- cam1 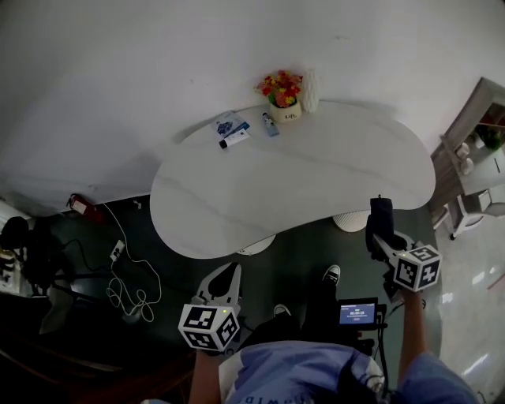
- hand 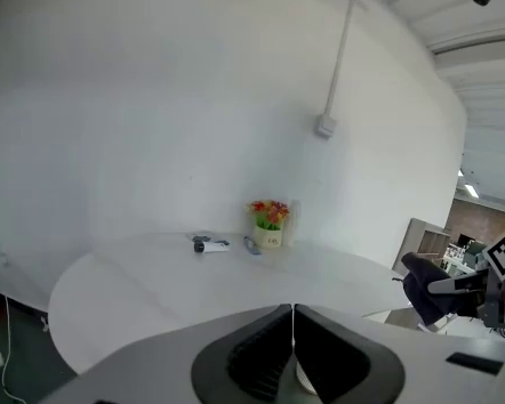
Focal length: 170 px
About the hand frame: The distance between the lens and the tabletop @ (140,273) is 395mm.
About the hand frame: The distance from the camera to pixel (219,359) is 49mm.
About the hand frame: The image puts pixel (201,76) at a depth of 622mm.
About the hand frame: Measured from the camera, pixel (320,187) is 805mm away.
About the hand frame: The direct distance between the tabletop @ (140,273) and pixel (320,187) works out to 785mm.
